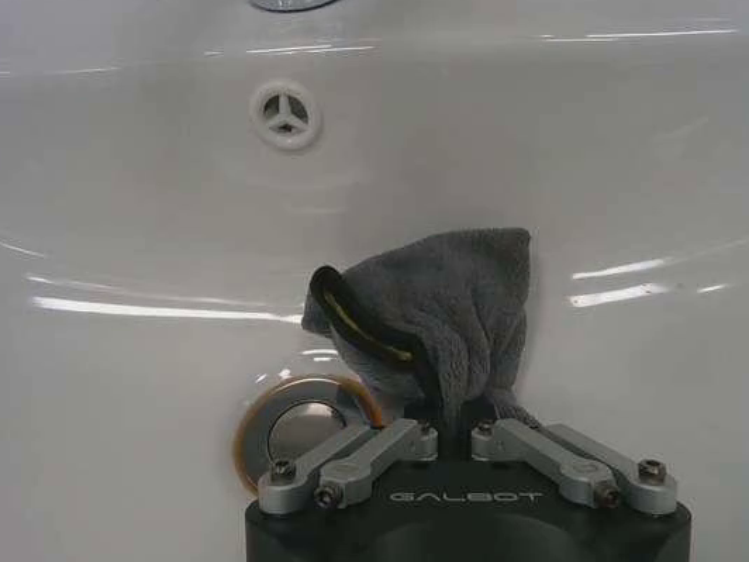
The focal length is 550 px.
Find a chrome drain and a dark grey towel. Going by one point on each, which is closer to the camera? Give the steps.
Chrome drain: pixel (287, 120), depth ≈ 21.9 cm
Dark grey towel: pixel (449, 289), depth ≈ 19.7 cm
Depths: 19.7 < 21.9
Answer: dark grey towel
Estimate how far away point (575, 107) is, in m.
0.207
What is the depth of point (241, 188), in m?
0.237
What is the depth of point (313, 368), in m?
0.252
